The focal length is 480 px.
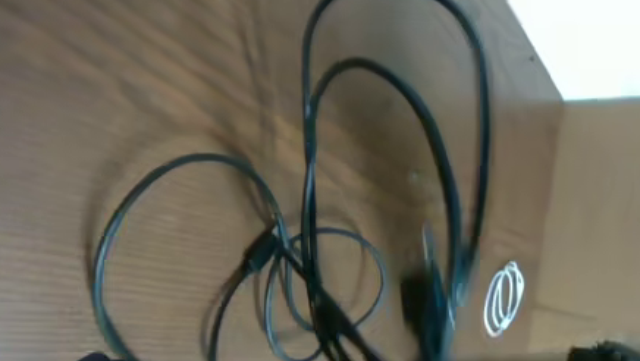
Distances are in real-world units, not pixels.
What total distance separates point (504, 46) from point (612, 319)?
50.8 cm

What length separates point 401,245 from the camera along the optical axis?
0.496m

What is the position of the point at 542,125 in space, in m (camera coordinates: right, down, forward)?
(0.408, -0.101, 0.856)

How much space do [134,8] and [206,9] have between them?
0.156ft

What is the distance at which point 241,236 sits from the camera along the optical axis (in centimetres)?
32.8

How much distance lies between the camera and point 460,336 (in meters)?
0.628

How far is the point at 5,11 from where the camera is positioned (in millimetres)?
216

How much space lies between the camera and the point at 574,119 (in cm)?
92.4

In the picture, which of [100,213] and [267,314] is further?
[267,314]

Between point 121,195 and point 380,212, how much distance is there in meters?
0.259

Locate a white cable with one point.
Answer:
(504, 300)

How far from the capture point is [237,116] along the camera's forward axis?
319 mm

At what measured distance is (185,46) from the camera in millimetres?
287

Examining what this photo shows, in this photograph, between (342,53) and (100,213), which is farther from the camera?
(342,53)

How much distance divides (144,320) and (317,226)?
15.7 centimetres

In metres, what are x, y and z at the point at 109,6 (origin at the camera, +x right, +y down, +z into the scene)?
(-0.107, -0.089, 0.251)

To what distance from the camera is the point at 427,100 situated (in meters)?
0.519

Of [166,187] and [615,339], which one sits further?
[615,339]
